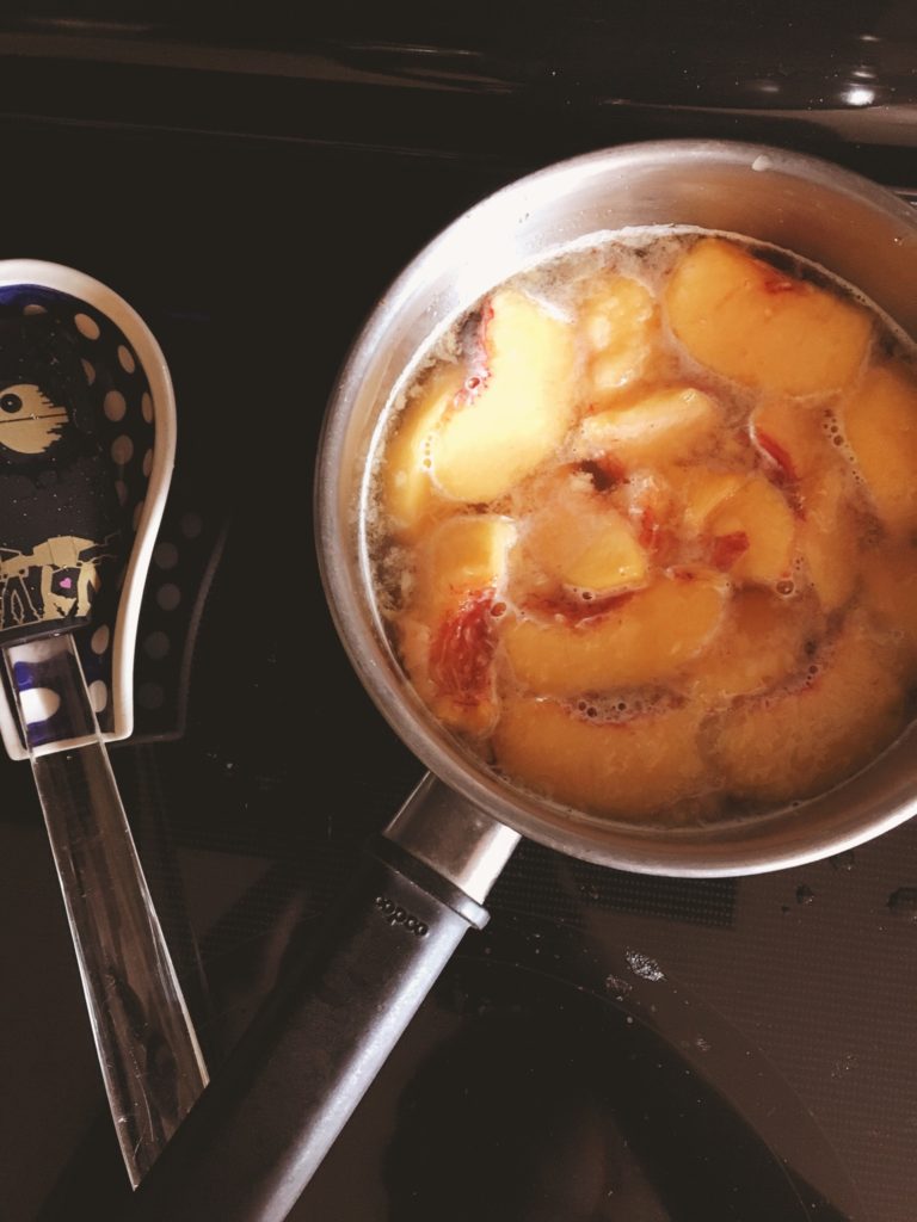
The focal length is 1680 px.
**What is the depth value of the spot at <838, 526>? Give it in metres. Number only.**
0.436

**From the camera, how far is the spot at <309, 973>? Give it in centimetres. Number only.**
38.0

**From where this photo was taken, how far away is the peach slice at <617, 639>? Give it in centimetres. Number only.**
42.4

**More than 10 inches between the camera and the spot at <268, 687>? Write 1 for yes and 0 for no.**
1

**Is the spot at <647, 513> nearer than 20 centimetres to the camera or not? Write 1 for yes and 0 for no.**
0

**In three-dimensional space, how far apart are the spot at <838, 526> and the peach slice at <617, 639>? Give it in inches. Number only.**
2.6

